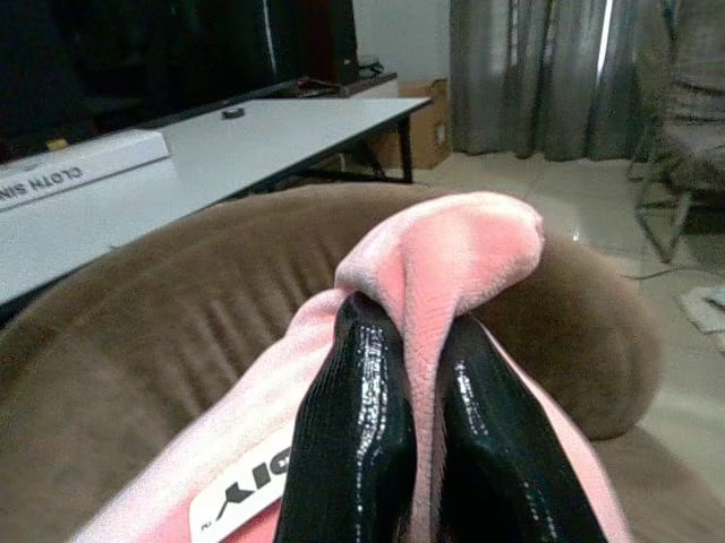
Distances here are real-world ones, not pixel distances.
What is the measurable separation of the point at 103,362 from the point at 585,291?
0.570 metres

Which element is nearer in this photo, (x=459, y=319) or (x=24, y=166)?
(x=459, y=319)

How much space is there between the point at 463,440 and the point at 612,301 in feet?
1.984

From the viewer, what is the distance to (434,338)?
0.070 meters

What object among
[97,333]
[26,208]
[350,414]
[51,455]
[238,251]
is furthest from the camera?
[26,208]

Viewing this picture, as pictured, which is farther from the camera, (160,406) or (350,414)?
(160,406)

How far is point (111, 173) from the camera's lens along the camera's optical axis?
3.052ft

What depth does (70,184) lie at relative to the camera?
0.889 metres

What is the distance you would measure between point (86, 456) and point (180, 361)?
13.0 centimetres

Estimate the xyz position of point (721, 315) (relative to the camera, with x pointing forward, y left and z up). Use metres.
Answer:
(1.267, -0.996, -0.128)

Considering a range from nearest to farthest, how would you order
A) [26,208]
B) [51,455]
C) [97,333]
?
[51,455] < [97,333] < [26,208]

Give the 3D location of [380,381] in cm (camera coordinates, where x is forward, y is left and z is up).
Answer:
(6.4, -0.3, -1.6)

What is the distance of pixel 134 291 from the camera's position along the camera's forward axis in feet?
1.748

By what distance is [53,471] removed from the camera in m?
0.408

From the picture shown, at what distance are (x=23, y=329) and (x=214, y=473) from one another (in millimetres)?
491

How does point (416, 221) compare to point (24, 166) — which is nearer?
point (416, 221)

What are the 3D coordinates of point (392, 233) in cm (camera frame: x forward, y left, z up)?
(8.6, -0.6, 0.6)

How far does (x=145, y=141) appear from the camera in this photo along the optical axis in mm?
962

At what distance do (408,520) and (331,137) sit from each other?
0.953 meters

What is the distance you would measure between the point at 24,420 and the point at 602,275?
2.155ft

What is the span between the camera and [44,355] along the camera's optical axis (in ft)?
1.517

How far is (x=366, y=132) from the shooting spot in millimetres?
992

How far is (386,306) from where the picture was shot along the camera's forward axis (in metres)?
0.076
